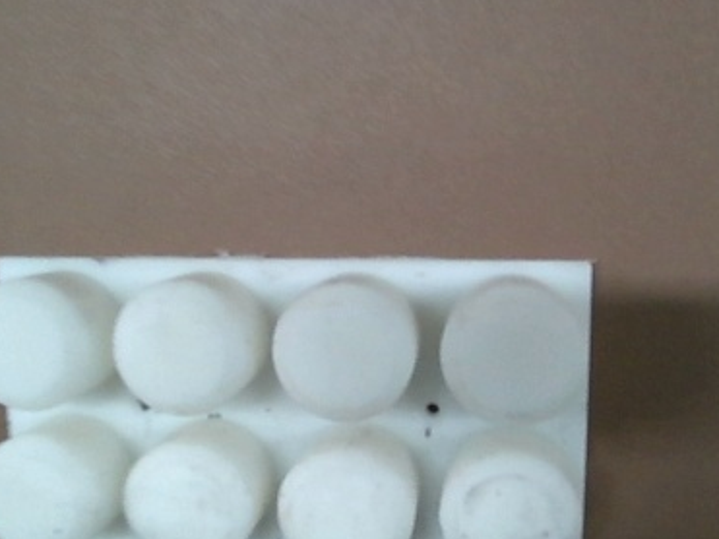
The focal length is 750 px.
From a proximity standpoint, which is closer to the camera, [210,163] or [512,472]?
[512,472]

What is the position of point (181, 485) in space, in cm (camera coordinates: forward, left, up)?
(13.0, 3.1, -3.8)

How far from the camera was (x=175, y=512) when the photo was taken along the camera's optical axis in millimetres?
131

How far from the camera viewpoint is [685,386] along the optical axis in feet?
0.508

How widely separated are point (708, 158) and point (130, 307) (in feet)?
0.375

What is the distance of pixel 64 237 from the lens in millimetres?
175

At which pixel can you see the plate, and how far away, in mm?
(285, 349), 124 mm

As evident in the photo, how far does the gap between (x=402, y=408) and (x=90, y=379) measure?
5.7cm

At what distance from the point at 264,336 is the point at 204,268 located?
17mm

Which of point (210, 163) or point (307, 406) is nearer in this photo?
point (307, 406)

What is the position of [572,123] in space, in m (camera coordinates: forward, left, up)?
(0.152, -0.044, 0.030)

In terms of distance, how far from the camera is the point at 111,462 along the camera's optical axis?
5.51 inches

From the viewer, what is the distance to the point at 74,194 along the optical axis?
17.2cm

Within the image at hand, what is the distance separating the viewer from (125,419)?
144mm

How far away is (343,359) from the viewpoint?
0.122 m

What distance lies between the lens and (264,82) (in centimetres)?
16.1
